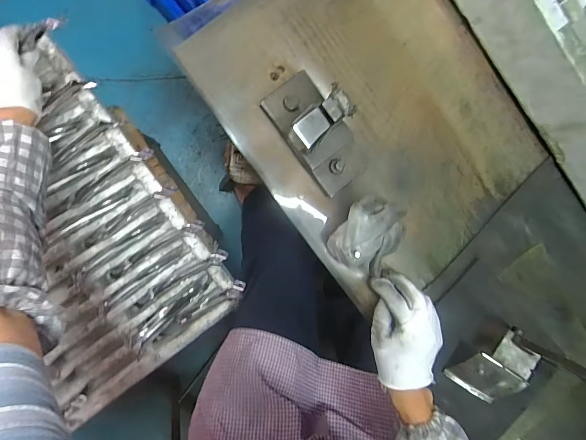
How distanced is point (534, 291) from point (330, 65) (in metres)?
0.418

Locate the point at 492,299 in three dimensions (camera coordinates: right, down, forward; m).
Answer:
(0.269, 0.107, 0.485)

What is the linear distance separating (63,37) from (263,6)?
0.957 m

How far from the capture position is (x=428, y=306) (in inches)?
16.67

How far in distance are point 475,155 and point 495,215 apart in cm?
8.6

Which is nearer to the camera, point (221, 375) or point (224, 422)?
point (224, 422)

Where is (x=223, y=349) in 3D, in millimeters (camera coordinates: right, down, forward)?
(-113, 211, 586)

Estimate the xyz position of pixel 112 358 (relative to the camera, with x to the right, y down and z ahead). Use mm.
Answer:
(-320, 245, 632)

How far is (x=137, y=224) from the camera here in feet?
2.059

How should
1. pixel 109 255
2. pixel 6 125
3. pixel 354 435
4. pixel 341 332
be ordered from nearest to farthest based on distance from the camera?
pixel 6 125, pixel 354 435, pixel 109 255, pixel 341 332

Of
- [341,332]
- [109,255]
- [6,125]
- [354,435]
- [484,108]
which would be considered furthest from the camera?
[341,332]

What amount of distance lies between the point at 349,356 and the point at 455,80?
1.658 feet

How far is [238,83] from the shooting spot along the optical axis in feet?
1.311

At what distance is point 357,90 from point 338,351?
0.503m

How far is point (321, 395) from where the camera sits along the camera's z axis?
22.79 inches

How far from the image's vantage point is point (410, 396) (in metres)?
0.423

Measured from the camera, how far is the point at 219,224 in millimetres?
1199

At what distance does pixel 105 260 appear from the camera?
0.595 m

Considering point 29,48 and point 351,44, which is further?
point 29,48

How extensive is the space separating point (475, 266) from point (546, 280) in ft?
0.420

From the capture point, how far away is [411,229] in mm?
461

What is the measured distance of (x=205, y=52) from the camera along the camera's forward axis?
0.388 meters

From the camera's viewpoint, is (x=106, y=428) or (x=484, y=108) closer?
(x=484, y=108)
